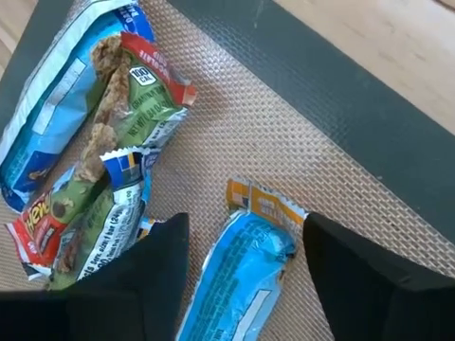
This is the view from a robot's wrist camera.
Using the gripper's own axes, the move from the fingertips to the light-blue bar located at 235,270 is 0.4 cm to the left, 1.3 cm down and 0.9 cm back.
